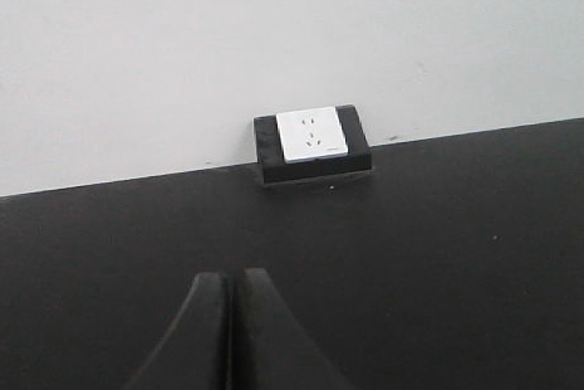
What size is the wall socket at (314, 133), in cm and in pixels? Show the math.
True size ≈ 8.5 cm
Edges: (280, 139), (342, 130)
Size in pixels = √((342 − 280)² + (139 − 130)²) = 63 px
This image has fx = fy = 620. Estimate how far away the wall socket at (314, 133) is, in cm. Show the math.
Distance from the camera = focal length × true size ÷ size in pixels = 620 × 8.5 ÷ 63 = 83.7 cm
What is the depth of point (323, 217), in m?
0.705
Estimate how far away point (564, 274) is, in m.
0.544
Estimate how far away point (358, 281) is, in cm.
57.0
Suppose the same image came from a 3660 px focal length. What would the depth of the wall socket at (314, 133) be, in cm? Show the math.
Distance from the camera = focal length × true size ÷ size in pixels = 3660 × 8.5 ÷ 63 = 493.8 cm
